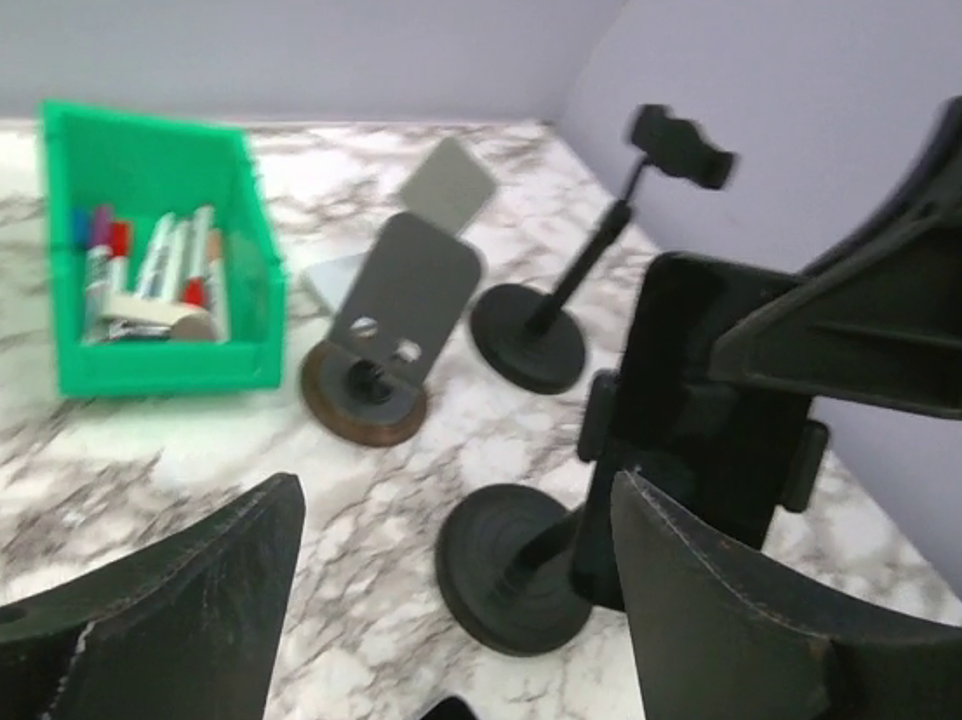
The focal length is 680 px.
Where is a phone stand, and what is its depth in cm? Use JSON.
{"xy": [364, 376], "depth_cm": 46.8}
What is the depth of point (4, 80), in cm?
46.9
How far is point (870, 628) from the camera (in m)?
0.07
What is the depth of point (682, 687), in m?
0.10
